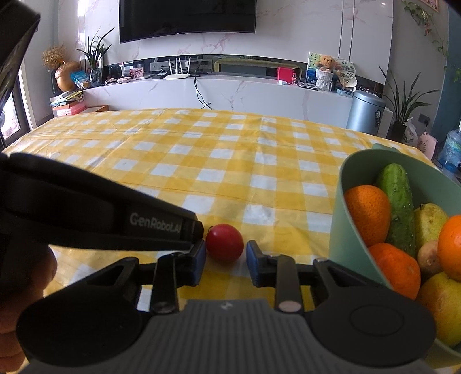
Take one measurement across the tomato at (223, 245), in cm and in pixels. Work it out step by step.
Real span ≈ 2.9 cm
Endpoints: (220, 261), (229, 224)
Span in the image = √((229 - 220)² + (261 - 224)²) = 38 px
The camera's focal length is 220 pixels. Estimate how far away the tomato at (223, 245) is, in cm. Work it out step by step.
Distance from the camera = focal length · real span / span in the image = 220 · 2.9 / 38 = 16.8 cm
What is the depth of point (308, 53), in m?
1.396
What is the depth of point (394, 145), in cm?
38.7
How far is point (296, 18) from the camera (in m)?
1.222
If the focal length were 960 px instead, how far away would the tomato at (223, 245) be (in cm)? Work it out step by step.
Distance from the camera = focal length · real span / span in the image = 960 · 2.9 / 38 = 73.3 cm
